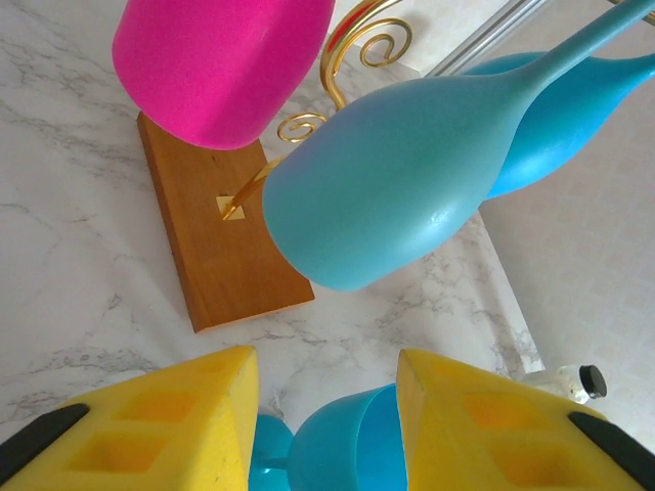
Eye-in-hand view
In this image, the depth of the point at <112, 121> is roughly 36.6 cm.
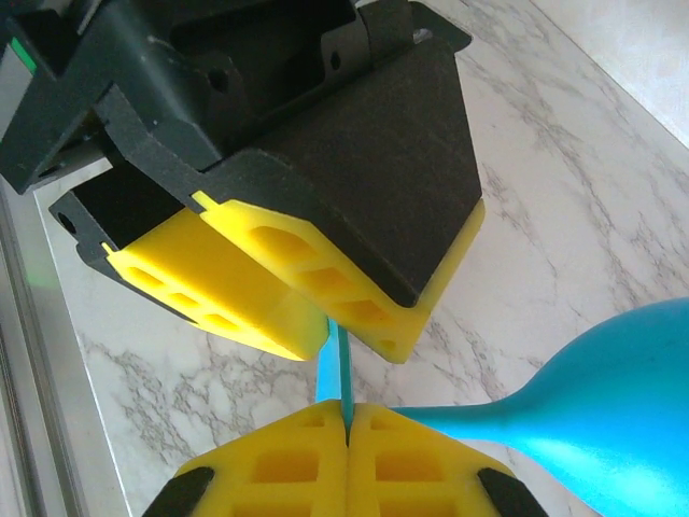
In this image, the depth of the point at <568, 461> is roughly 11.0 cm.
